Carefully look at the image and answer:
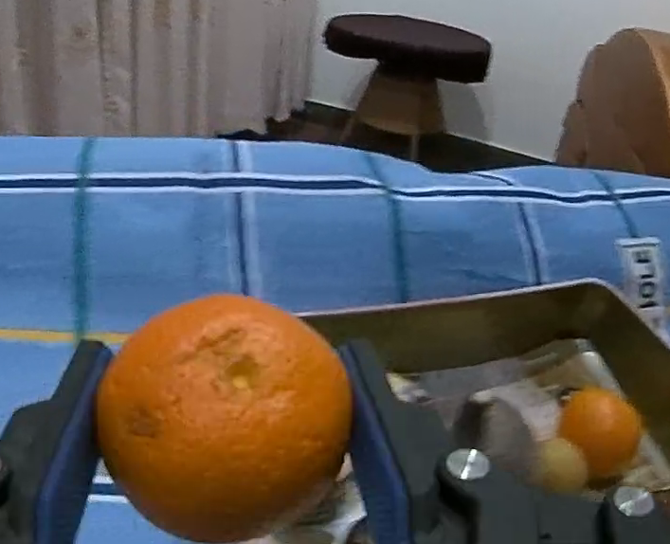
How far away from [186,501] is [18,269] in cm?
21.0

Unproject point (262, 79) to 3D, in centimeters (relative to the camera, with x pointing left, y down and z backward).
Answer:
(26.2, -72.0, -207.5)

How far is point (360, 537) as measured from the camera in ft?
0.560

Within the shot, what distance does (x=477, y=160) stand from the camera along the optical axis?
2363mm

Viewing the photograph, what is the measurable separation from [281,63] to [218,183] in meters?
2.100

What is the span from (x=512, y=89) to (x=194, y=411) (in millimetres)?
2515

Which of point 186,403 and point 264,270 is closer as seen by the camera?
point 186,403

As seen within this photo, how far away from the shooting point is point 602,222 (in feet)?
1.037

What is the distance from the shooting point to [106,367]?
0.103m

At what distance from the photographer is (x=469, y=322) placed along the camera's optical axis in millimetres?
254

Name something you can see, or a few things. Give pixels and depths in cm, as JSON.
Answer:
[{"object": "table", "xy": [146, 244], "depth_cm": 26.4}]

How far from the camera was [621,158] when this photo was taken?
4.527 ft

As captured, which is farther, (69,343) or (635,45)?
(635,45)

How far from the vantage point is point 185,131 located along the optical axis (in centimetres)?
173.9

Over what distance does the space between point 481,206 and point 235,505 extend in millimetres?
243

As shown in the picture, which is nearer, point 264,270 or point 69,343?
point 69,343

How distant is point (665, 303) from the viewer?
31.4 centimetres

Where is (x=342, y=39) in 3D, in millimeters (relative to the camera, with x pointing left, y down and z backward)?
(-44, -770, -1833)
